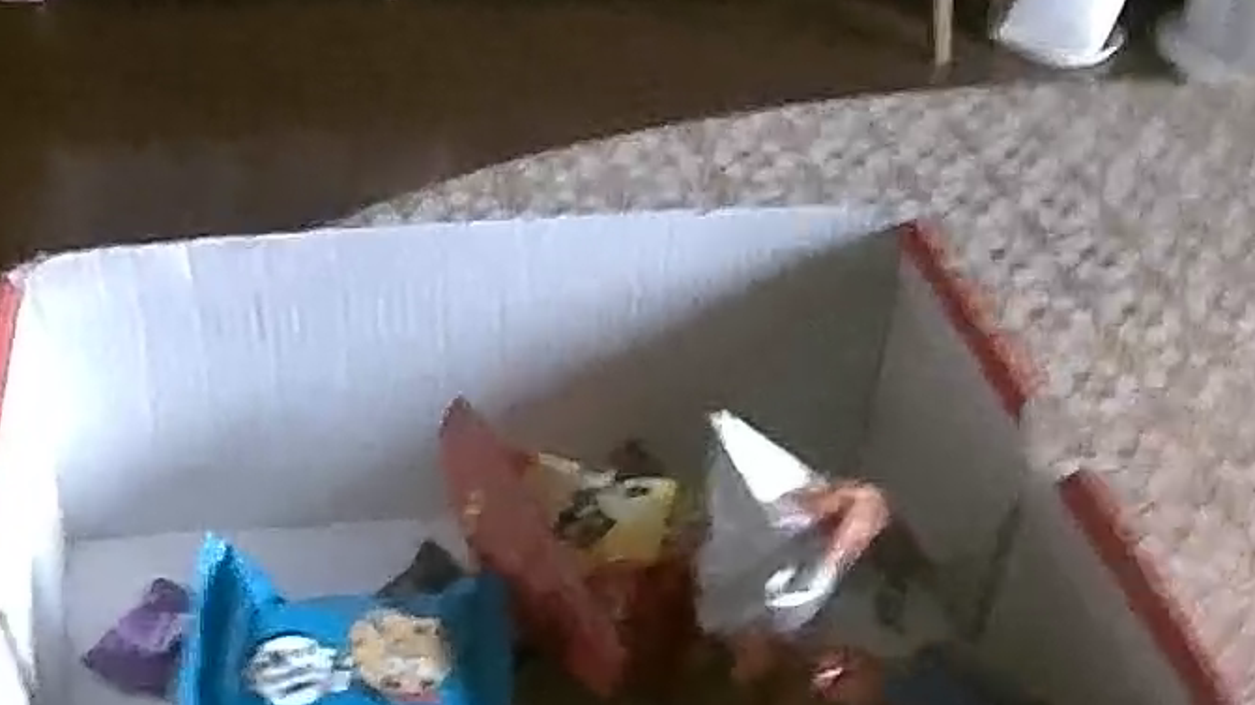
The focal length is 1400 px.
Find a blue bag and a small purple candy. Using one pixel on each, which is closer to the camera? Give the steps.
Blue bag: at (288, 685), depth ≈ 33.0 cm
Small purple candy: at (131, 659), depth ≈ 40.1 cm
Depths: 33.0 < 40.1
Closer: blue bag
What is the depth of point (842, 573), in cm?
32.7
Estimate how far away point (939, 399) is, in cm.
40.4
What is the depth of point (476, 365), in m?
0.434
